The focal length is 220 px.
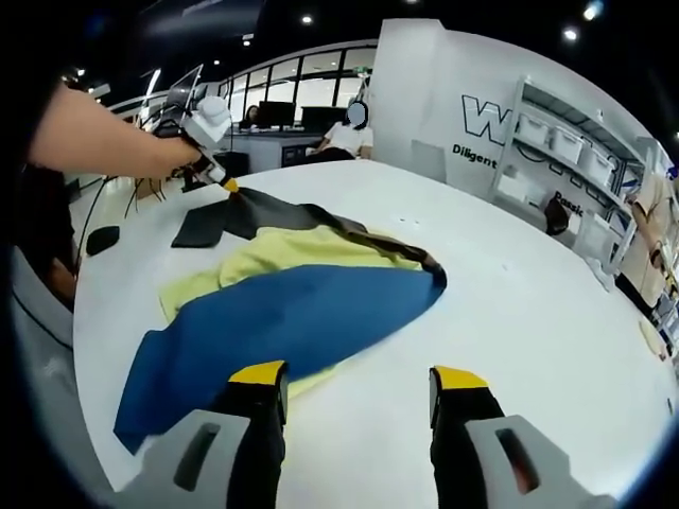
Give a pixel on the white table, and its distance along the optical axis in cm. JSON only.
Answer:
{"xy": [530, 308], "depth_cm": 26.9}

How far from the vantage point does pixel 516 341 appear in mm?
212

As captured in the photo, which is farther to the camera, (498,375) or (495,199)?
(495,199)

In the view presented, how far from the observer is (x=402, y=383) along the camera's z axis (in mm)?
166

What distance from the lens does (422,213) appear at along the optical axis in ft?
1.636

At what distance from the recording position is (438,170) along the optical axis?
181.6 centimetres

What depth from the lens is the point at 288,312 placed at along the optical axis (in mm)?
181

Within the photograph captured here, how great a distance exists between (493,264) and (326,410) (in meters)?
0.374

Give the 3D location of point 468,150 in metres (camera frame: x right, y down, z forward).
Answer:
(1.254, -1.265, 1.976)

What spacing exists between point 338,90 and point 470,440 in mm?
4040

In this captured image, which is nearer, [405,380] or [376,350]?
[405,380]

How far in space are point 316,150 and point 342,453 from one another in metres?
2.289

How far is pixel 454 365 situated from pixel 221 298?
22.8 centimetres

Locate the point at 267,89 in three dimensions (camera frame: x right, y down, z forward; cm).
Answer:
(-180.0, -371.7, 337.0)

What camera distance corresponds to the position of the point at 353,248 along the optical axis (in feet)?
0.996

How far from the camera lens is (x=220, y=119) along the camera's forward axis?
0.238 m

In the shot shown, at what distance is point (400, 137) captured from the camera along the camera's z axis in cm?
220.5

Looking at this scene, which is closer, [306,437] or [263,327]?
[306,437]
